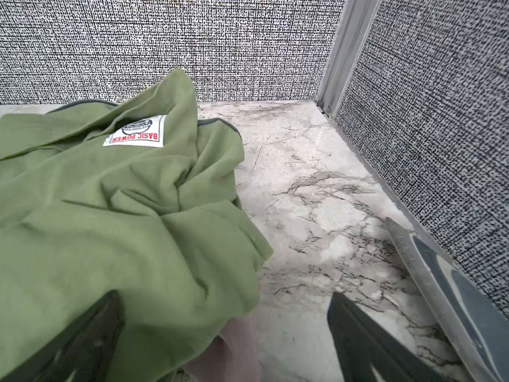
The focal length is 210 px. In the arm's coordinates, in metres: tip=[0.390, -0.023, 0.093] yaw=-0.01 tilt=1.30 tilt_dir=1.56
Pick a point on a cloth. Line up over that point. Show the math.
Cloth: pixel (227, 362)
Going straight down, the gripper lands at: (223, 305)
Gap right in the image ≈ 0.004 m
Gap up in the image ≈ -0.008 m
Image right, in the arm's axes = (cos(yaw), sin(yaw)) = (cos(-0.01), sin(-0.01)) = (1.000, -0.010)
Image up, in the arm's axes = (-sin(yaw), cos(yaw)) = (0.010, 1.000)
Move = gap right * image right + gap up * image up = 0.004 * (1.000, -0.010) + (-0.008) * (0.010, 1.000) = (0.004, -0.008) m
Target = tip + move = (0.390, -0.023) + (0.004, -0.008) = (0.394, -0.031) m
Length of the move = sqrt(0.004^2 + (-0.008)^2) = 0.009 m
Lined up before moving (within 0.02 m)? 0.009 < 0.02, so yes
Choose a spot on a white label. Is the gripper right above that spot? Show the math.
White label: pixel (140, 133)
Going straight down, the gripper lands at: (223, 305)
Gap right in the image ≈ -0.059 m
Gap up in the image ≈ 0.099 m
Image right, in the arm's axes = (cos(yaw), sin(yaw)) = (cos(-0.01), sin(-0.01)) = (1.000, -0.010)
Image up, in the arm's axes = (-sin(yaw), cos(yaw)) = (0.010, 1.000)
Move = gap right * image right + gap up * image up = -0.059 * (1.000, -0.010) + 0.099 * (0.010, 1.000) = (-0.058, 0.100) m
Target = tip + move = (0.390, -0.023) + (-0.058, 0.100) = (0.332, 0.077) m
Length of the move = sqrt((-0.058)^2 + 0.100^2) = 0.116 m
Lined up (within 0.02 m)? 0.116 >= 0.02, so no
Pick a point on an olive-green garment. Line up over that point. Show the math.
Olive-green garment: pixel (74, 219)
Going straight down, the gripper lands at: (223, 305)
Gap right in the image ≈ -0.064 m
Gap up in the image ≈ 0.023 m
Image right, in the arm's axes = (cos(yaw), sin(yaw)) = (cos(-0.01), sin(-0.01)) = (1.000, -0.010)
Image up, in the arm's axes = (-sin(yaw), cos(yaw)) = (0.010, 1.000)
Move = gap right * image right + gap up * image up = -0.064 * (1.000, -0.010) + 0.023 * (0.010, 1.000) = (-0.064, 0.024) m
Target = tip + move = (0.390, -0.023) + (-0.064, 0.024) = (0.326, 0.001) m
Length of the move = sqrt((-0.064)^2 + 0.024^2) = 0.068 m
Lined up before moving (within 0.02 m)? 0.068 >= 0.02, so no
